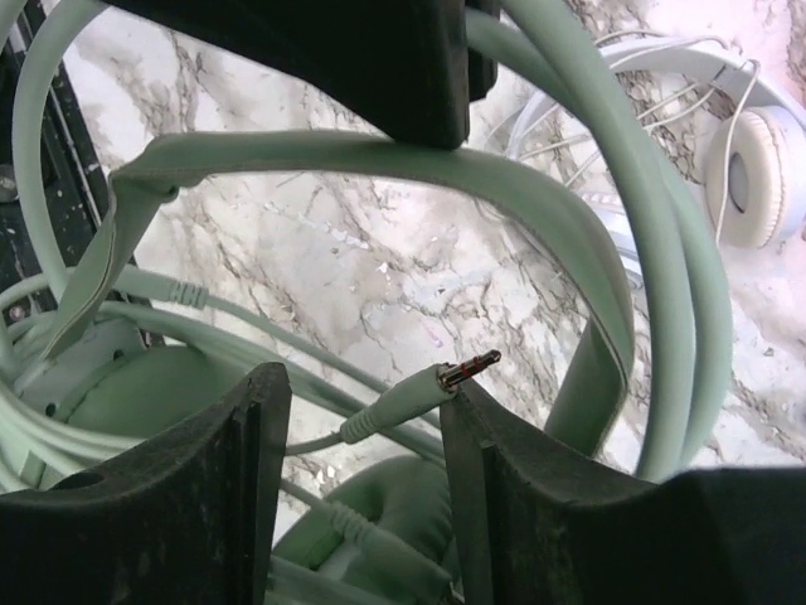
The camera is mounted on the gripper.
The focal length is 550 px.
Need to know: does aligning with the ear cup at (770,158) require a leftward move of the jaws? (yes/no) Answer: No
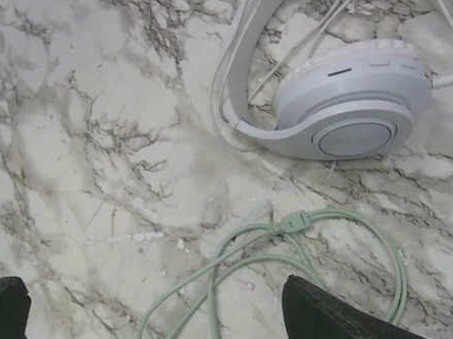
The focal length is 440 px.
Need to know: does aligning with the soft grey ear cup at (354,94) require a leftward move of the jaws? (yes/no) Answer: No
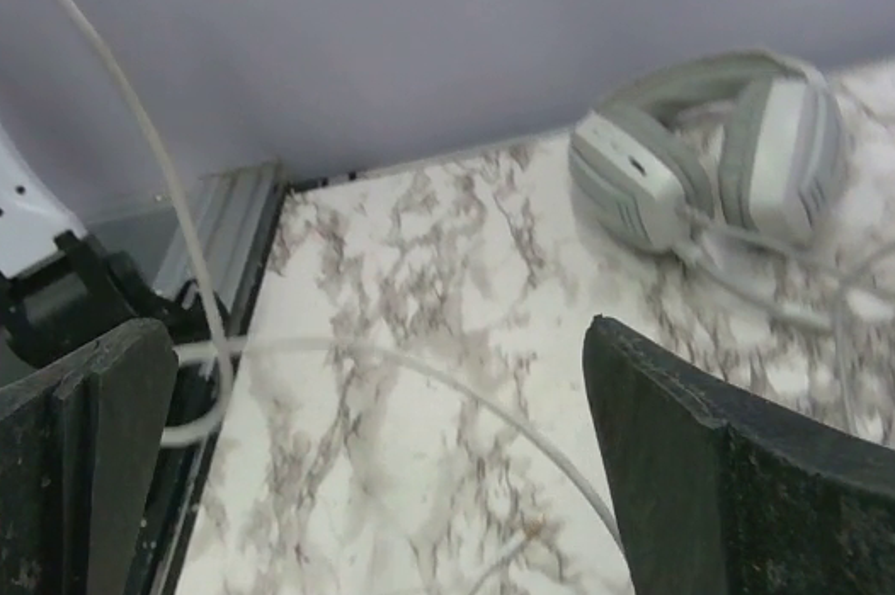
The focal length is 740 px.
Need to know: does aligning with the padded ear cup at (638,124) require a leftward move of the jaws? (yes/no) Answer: No
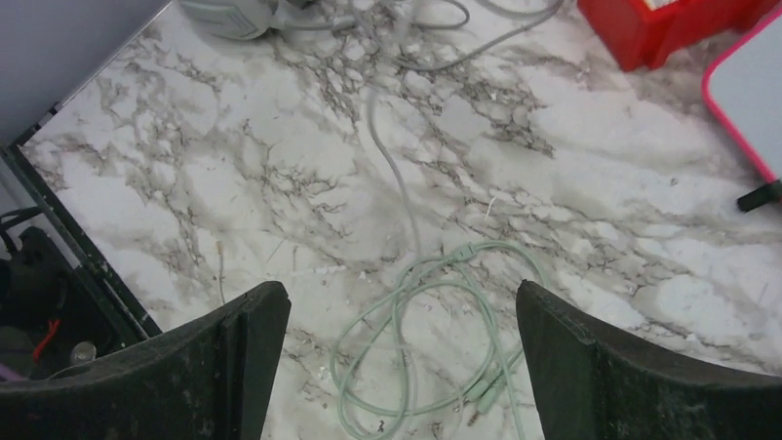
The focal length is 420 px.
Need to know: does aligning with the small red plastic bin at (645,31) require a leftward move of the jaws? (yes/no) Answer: No
